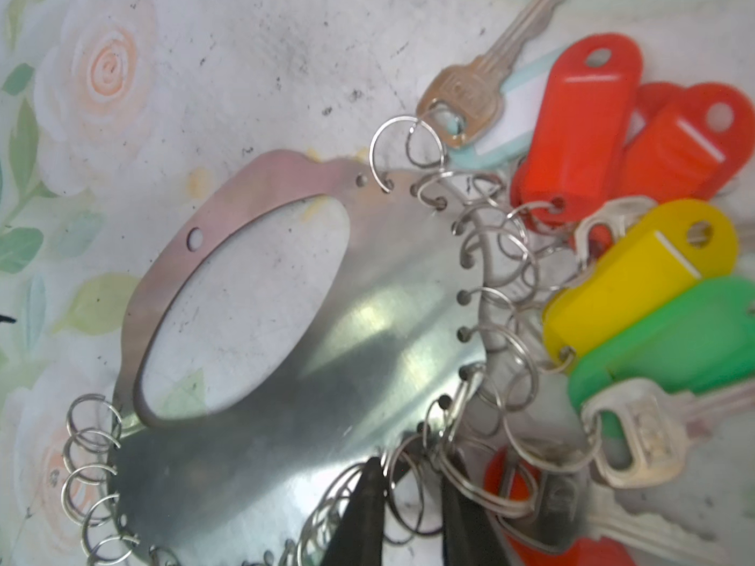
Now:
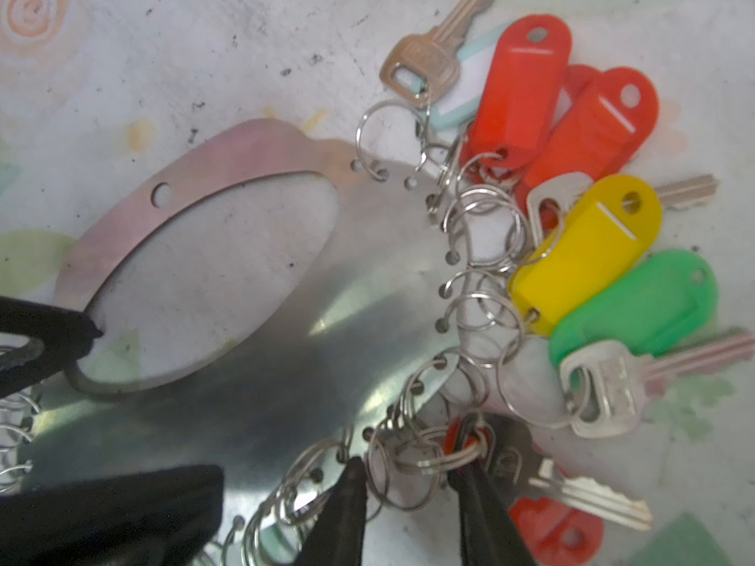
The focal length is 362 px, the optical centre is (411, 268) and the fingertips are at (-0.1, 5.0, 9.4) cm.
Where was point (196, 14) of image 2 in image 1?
[243, 59]
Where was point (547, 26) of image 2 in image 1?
[611, 45]
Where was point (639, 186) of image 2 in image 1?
[713, 216]
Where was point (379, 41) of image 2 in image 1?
[420, 69]
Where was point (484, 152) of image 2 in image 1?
[536, 201]
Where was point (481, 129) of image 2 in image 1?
[532, 175]
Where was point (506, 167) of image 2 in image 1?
[562, 219]
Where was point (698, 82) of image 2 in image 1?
out of view
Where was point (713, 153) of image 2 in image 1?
out of view
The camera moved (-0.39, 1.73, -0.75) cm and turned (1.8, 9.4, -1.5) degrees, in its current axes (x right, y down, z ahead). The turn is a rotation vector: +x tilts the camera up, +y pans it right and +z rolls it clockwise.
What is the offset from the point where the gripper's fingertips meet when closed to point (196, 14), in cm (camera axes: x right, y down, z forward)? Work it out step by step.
In image 1: (243, 59)
Lens distortion: small, but non-square pixels can throw off triangulation
Depth by eye ≈ 14.0 cm
Right of the camera ≈ -8.3 cm
Down from the camera ≈ -9.3 cm
From the fingertips = (right, down, depth) − fingertips = (-8.3, -9.3, 14.0) − (-0.1, 5.0, 9.4) = (-8.2, -14.3, 4.6) cm
Would the fingertips close on that exact spot? no
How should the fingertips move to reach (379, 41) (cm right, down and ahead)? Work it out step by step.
In image 1: (420, 69)
Lens distortion: small
Without the rotation = (420, 69) rotated by (-1.8, -9.4, 1.5) degrees = (366, 82)
Disparity in y = 82 − 41 = 41 px
Pixels from centre = 82 − 268 = -186 px
Depth = (focal length × move down − pixels from centre × move ahead) / disparity = (362 × 1.73 − (-186) × (-0.75)) / 41 = (626.26 − 139.5) / 41 = 486.76 / 41 = 11.9 cm
Right of the camera ≈ -1.0 cm
Down from the camera ≈ -7.0 cm
From the fingertips = (right, down, depth) − fingertips = (-1.0, -7.0, 11.9) − (-0.1, 5.0, 9.4) = (-0.9, -12.0, 2.5) cm
Would the fingertips close on that exact spot? no
